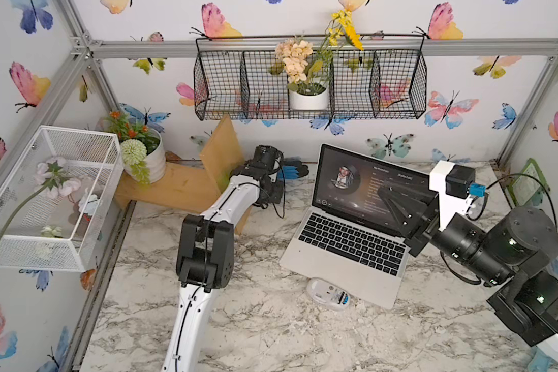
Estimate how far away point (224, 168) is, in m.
0.911
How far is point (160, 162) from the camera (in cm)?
103.0
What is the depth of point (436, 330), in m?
0.893
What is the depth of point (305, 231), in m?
1.057
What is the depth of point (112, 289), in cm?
96.0
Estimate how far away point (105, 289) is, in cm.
96.5
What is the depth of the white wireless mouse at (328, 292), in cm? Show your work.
Edges: (307, 284), (349, 301)
Real span: about 10.8 cm
Apparent span = sqrt((349 - 307)^2 + (301 - 284)^2) = 45 px
Focal length: about 380 px
Distance = focal length * real span / apparent span = 380 * 10.8 / 45 = 91.2 cm
